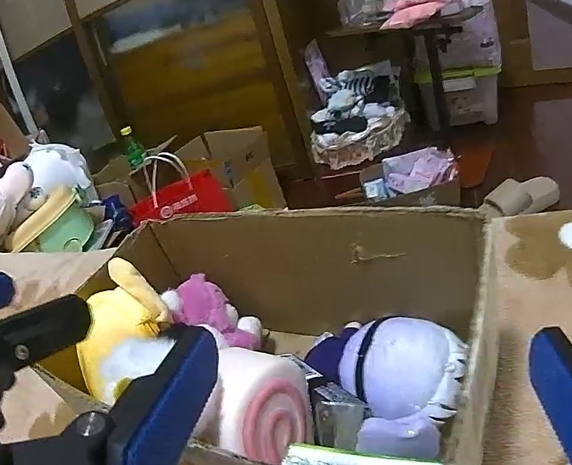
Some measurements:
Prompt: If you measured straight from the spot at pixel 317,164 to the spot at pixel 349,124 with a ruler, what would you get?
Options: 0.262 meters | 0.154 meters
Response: 0.154 meters

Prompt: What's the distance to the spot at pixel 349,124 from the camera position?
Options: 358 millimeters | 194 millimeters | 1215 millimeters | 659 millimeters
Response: 1215 millimeters

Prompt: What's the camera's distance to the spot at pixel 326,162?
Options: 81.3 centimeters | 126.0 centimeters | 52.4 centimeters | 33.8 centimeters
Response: 126.0 centimeters

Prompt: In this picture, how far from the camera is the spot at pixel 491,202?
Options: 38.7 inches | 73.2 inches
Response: 38.7 inches

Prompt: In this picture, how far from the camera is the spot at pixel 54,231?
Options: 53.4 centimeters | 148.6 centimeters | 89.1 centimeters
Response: 89.1 centimeters

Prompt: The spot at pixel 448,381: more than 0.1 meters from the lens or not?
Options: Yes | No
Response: Yes

